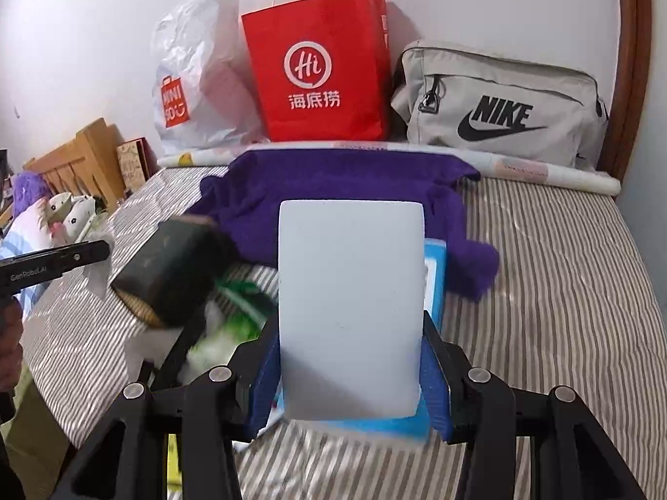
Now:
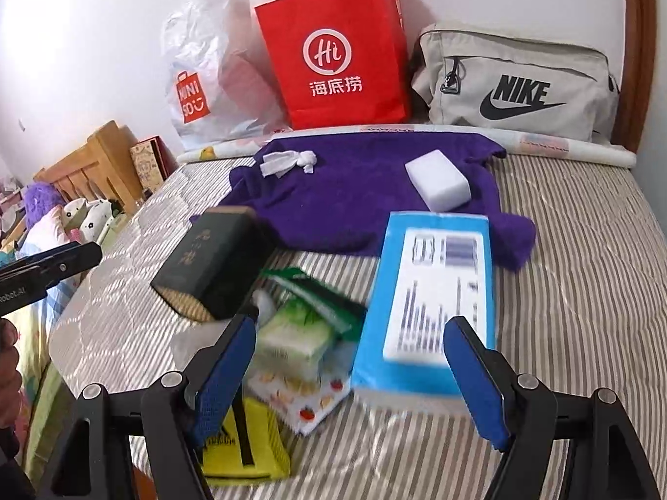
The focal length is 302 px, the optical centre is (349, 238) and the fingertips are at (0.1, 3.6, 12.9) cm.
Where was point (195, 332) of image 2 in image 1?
[149, 337]
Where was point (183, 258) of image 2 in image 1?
[142, 263]
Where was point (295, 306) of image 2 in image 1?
[241, 321]
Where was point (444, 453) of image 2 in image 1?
[378, 485]
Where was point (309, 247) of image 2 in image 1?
[268, 261]
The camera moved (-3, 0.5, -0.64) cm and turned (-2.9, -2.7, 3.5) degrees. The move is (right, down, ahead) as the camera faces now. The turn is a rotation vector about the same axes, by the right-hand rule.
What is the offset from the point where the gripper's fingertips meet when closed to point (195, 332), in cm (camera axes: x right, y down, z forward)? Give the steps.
Match in image 1: (149, 337)
Lens distortion: too large to triangulate
Estimated depth ~ 24.1 cm
Right of the camera ~ -14.1 cm
Down from the camera ~ 8.6 cm
Offset = (right, down, depth) - fingertips = (-14.1, 8.6, 24.1) - (0.1, 3.6, 12.9) = (-14.2, 5.0, 11.2) cm
Would closing now pinch that exact spot? no
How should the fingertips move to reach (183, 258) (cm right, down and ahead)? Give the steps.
Match in image 1: (142, 263)
Lens distortion: too large to triangulate
Estimated depth ~ 26.9 cm
Right of the camera ~ -16.6 cm
Down from the camera ~ 2.0 cm
Offset = (right, down, depth) - fingertips = (-16.6, 2.0, 26.9) - (0.1, 3.6, 12.9) = (-16.7, -1.6, 14.0) cm
Would closing now pinch that exact spot? no
